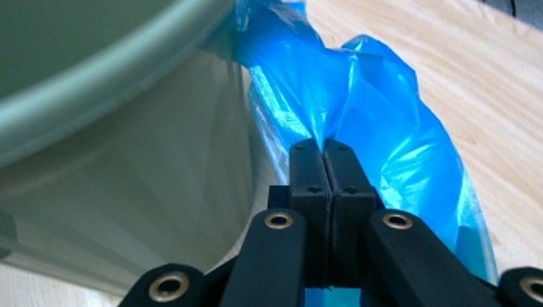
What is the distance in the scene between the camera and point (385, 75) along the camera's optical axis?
0.128 meters

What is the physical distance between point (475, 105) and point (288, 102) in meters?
0.273

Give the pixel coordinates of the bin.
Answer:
(72,52)

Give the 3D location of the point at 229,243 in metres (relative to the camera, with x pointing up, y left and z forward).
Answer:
(-0.067, 0.031, 0.251)

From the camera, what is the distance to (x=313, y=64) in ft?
0.425

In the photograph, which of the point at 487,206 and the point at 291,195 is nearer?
the point at 291,195

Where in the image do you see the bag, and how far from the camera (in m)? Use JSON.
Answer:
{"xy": [389, 112], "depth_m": 0.124}

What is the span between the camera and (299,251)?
6.1 cm

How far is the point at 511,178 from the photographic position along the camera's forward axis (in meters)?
0.269

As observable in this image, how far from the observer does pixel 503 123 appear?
30.2cm

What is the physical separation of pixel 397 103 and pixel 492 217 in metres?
0.188

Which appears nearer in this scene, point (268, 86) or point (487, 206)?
point (268, 86)

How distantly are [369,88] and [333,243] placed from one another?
6.9 cm

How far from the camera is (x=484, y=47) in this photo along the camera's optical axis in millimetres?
363

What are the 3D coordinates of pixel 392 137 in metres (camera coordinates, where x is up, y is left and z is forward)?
(0.006, -0.045, 0.123)

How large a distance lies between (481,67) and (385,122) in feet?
0.970

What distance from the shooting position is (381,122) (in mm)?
124

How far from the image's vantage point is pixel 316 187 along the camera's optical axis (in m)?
0.080
